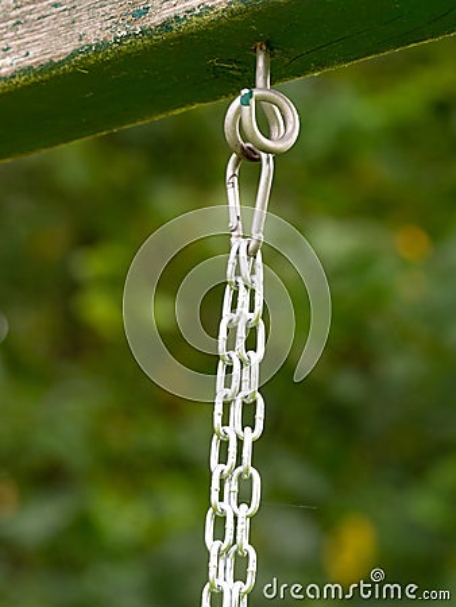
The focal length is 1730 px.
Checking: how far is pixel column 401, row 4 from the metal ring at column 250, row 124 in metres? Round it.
0.13 m
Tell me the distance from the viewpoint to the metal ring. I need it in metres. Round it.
1.13 m
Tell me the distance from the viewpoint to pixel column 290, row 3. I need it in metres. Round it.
1.14 m
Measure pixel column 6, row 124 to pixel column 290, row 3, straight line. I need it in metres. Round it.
0.25 m
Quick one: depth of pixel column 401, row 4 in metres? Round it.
1.14 m
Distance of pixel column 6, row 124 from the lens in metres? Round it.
1.27 m
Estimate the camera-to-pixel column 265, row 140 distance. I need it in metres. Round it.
1.13 m
